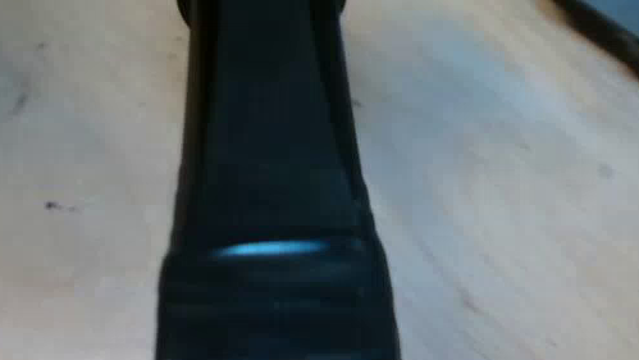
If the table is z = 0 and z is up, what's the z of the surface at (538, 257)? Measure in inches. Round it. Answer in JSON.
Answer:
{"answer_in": 0}
